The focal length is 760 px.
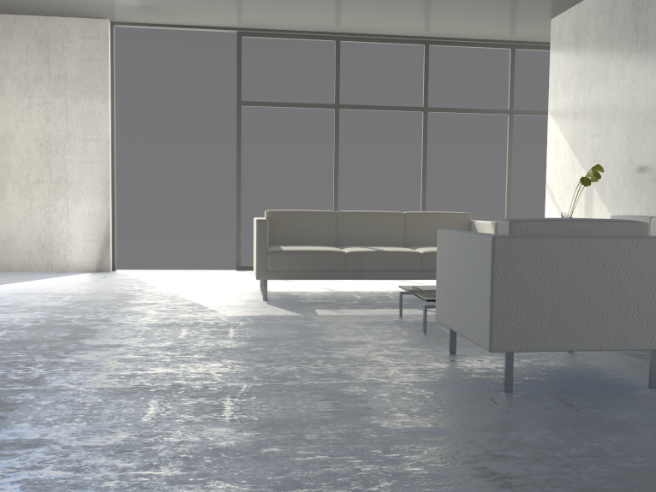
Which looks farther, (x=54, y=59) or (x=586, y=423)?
(x=54, y=59)

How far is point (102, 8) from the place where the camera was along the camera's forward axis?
7.18 metres

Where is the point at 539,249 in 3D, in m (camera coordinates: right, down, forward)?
(0.79, 0.01, 2.82)

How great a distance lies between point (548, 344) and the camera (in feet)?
9.34

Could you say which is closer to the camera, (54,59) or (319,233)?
(319,233)

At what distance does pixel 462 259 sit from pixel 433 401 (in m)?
0.71

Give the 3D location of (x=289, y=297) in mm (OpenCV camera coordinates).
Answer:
(-287, 389, 5750)

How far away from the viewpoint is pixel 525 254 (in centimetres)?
282

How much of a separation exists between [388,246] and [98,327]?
2667 mm

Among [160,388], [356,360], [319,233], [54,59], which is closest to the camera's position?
[160,388]

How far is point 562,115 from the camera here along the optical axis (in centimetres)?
695

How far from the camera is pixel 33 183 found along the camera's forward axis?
7575mm

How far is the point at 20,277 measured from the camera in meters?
7.02

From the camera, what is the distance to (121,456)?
6.89 ft

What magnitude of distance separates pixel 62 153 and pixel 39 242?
91 cm

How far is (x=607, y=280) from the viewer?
9.39ft

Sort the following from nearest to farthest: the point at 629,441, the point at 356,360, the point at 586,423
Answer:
the point at 629,441 → the point at 586,423 → the point at 356,360

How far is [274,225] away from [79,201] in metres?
2.58

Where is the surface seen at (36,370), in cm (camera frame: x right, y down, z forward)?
(-121, 52, 318)

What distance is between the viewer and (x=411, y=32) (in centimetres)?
790

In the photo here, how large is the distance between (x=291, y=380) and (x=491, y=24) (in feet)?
18.0

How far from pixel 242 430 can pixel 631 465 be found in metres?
1.13

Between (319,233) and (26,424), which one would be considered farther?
(319,233)
